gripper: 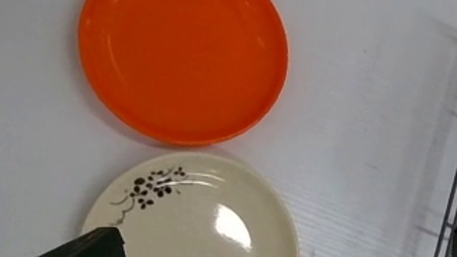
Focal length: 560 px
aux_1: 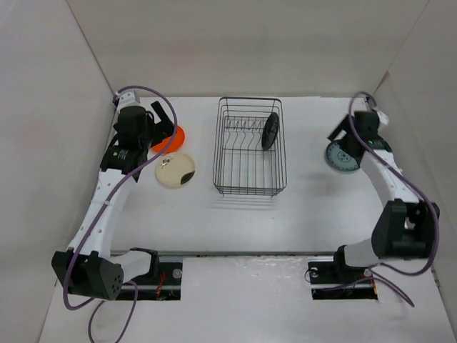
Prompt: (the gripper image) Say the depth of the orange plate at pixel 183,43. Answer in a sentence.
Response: The distance between the lens and the orange plate at pixel 183,43 is 0.415 m.

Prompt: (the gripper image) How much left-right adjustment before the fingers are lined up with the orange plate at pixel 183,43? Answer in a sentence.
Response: The off-center distance of the orange plate at pixel 183,43 from the gripper centerline is 0.084 m to the left.

